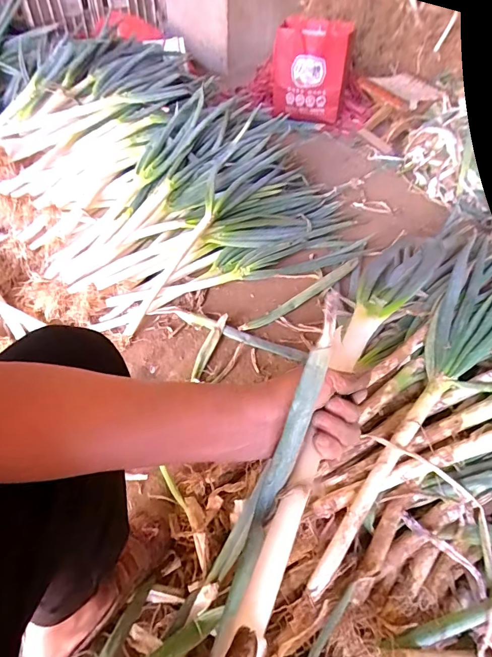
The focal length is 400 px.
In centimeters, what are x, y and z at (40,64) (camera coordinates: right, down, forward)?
(-58.7, -75.2, 113.6)

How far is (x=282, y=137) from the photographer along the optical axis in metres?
1.225

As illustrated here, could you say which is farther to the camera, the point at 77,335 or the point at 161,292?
the point at 161,292

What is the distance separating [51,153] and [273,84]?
1086 millimetres

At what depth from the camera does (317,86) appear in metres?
1.484

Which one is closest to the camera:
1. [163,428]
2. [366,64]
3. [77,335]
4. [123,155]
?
[163,428]

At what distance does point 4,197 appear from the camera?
3.087 ft

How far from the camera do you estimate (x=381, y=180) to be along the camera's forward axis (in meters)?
1.357

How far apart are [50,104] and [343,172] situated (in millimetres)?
923

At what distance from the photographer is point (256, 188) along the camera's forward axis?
1102mm

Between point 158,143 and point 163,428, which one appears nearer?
point 163,428

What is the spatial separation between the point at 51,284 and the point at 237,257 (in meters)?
0.444

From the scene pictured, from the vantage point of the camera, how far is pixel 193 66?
146.7cm

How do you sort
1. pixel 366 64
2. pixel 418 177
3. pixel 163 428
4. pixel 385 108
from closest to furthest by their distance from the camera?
pixel 163 428 → pixel 418 177 → pixel 385 108 → pixel 366 64

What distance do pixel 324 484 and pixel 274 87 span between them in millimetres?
1643

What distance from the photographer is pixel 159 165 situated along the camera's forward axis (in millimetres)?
1085

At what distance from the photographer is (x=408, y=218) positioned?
1.204 m

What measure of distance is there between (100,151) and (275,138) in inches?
19.94

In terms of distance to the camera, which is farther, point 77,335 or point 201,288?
point 201,288

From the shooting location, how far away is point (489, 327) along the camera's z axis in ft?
2.103

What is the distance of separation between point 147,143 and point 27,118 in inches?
11.88

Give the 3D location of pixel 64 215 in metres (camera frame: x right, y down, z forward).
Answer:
(-0.468, -0.291, 1.024)

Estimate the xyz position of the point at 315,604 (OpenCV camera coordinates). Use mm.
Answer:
(83, 328, 473)
